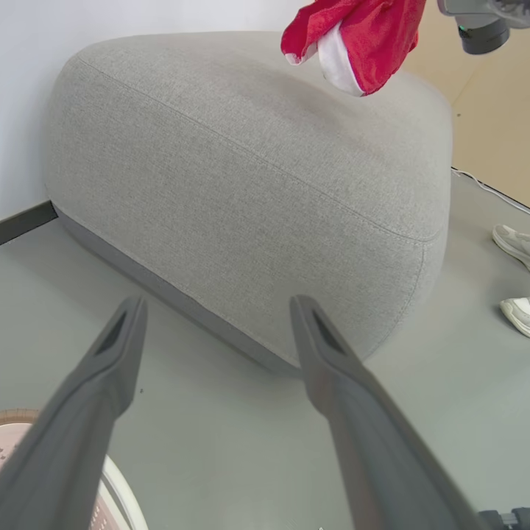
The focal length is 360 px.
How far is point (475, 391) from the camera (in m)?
0.700
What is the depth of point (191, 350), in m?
0.571
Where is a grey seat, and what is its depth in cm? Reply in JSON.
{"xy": [241, 177], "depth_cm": 39.1}
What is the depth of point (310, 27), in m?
0.391
